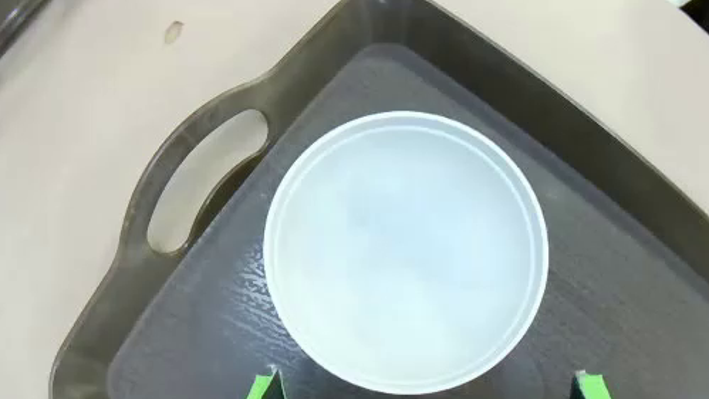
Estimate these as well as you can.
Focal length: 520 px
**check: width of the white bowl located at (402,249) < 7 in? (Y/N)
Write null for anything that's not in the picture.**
Y.

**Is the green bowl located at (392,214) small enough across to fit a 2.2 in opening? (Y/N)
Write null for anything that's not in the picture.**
null

